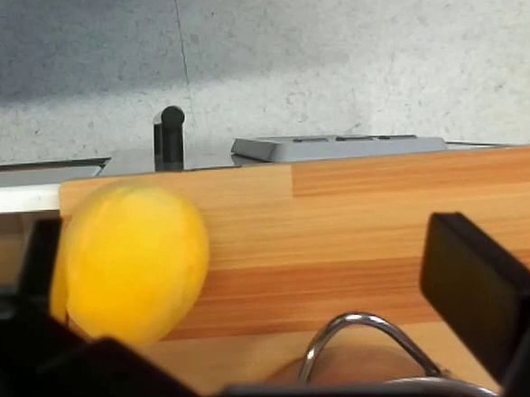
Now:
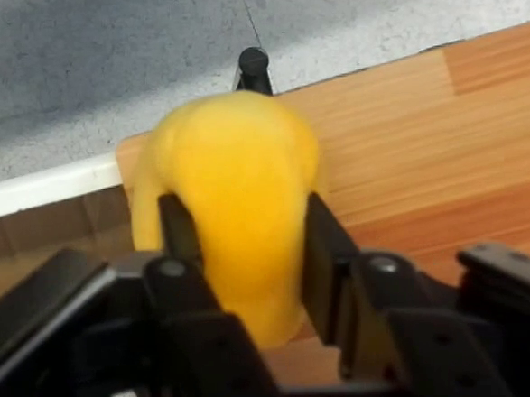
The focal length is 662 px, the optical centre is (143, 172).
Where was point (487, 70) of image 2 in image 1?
[315, 185]
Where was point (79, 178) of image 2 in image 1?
[25, 198]
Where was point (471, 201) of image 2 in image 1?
[289, 268]
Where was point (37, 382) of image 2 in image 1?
on the gripper
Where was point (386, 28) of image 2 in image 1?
[294, 84]
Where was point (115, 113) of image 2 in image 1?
[48, 107]
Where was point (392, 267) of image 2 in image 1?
on the gripper
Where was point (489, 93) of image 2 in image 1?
[314, 200]
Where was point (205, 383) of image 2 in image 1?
on the gripper
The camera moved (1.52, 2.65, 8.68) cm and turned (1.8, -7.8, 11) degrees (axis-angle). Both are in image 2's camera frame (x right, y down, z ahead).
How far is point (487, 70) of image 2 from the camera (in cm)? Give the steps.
In image 1: (315, 185)
Lens distortion: small
Corrected for the turn = (315, 185) rotated by (-1.8, 7.8, -11) degrees = (416, 163)
Disparity in y = 163 - 70 = 93 px
Pixels from centre = 163 - 172 = -9 px
Depth = (focal length * move down - pixels from centre * move ahead) / disparity = (662 * 2.65 - (-9) * 8.68) / 93 = (1754.3 - (-78.12)) / 93 = 1832.42 / 93 = 19.7 cm
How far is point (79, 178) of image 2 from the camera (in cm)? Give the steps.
In image 1: (25, 198)
Lens distortion: small
Corrected for the turn = (25, 198) rotated by (-1.8, 7.8, -11) degrees = (125, 231)
Disparity in y = 231 - 178 = 53 px
Pixels from centre = 231 - 172 = 59 px
Depth = (focal length * move down - pixels from centre * move ahead) / disparity = (662 * 2.65 - 59 * 8.68) / 53 = (1754.3 - 512.12) / 53 = 1242.18 / 53 = 23.4 cm
